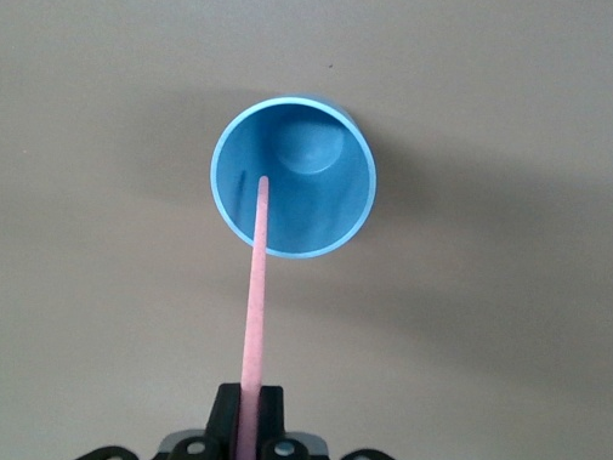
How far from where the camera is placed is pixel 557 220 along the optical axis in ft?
1.078

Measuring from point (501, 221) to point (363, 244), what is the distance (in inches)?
3.79

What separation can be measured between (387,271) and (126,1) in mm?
253

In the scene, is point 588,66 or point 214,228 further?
point 214,228

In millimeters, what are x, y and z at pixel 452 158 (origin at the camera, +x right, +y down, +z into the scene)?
(96, -47, 317)

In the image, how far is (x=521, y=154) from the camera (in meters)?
0.313

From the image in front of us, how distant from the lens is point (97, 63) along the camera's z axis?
0.307 metres

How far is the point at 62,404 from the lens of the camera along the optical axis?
425mm

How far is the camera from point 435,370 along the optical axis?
1.254 ft

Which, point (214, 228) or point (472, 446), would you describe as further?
point (472, 446)

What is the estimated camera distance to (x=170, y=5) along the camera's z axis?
0.956ft

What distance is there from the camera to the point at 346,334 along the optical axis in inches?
14.75

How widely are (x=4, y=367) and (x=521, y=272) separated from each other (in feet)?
1.471

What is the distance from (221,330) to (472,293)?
19.9 cm

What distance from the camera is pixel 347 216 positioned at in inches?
9.46

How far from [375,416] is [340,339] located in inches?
3.39

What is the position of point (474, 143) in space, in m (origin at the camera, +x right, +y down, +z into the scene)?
(0.109, -0.056, 0.312)

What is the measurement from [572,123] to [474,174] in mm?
65

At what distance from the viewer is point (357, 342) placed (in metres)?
0.377

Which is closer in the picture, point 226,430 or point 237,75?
point 226,430

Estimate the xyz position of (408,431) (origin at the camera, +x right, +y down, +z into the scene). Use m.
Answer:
(0.089, 0.176, 0.408)

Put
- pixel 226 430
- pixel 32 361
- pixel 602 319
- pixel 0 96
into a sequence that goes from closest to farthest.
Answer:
pixel 226 430, pixel 0 96, pixel 602 319, pixel 32 361

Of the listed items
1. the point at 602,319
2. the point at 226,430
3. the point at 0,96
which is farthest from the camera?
the point at 602,319
